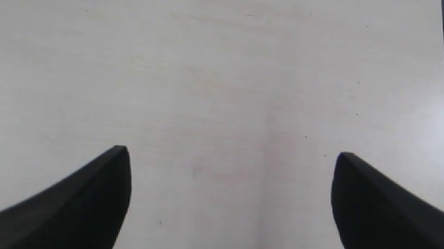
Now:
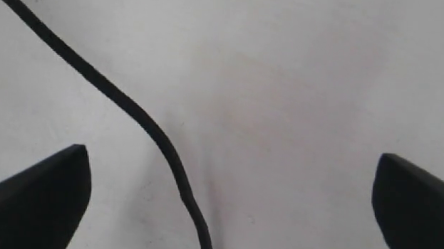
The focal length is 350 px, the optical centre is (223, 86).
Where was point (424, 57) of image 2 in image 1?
[162, 73]
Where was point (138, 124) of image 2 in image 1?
out of view
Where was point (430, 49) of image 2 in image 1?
[164, 67]
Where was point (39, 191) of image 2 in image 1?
on the gripper
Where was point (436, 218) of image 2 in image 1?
on the gripper
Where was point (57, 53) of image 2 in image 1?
out of view
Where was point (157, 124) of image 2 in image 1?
out of view
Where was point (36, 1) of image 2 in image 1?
out of view
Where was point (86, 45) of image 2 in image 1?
out of view
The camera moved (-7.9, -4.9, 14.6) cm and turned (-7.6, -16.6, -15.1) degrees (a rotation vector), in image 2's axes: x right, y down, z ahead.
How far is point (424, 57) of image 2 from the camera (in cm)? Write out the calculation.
In image 1: (162, 73)
Lens distortion: small
With the camera's turn undone = (162, 73) rotated by (7.6, 16.6, 15.1) degrees = (275, 24)
Shift in x = 275 - 424 = -149 px
Pixels from centre = 275 - 223 = 52 px
Depth = (focal length * move right - pixels from centre * move ahead) / shift = (350 * (-7.9) - 52 * 14.6) / (-149) = (-2765 - 759.2) / (-149) = -3524.2 / (-149) = 23.7 cm
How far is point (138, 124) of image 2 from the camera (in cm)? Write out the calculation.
In image 1: out of view, so can't triangulate
Depth by eye: about 21.9 cm
